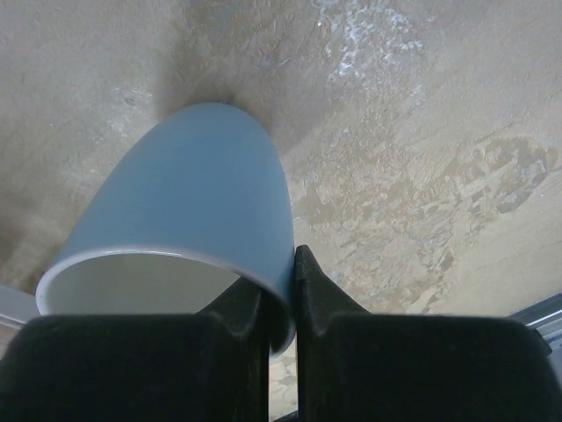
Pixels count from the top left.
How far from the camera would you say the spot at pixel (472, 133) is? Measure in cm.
Depth: 20.9 centimetres.
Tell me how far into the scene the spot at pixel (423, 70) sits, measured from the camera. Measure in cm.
18.0 centimetres from the camera.
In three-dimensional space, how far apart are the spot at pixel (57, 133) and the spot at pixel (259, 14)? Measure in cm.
I'd say 12.0 centimetres.
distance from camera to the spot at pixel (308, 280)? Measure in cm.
Roughly 10.2 centimetres.
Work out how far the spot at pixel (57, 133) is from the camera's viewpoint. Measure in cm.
Looks like 17.8 centimetres.
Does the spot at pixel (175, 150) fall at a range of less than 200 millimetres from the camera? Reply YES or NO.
YES
